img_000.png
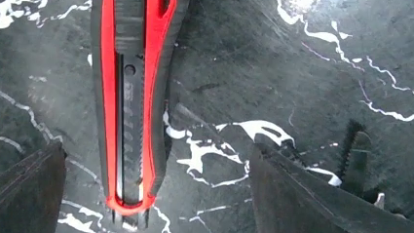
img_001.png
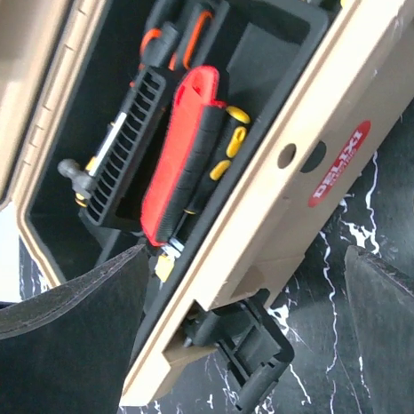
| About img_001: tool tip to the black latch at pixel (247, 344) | 5 inches. |
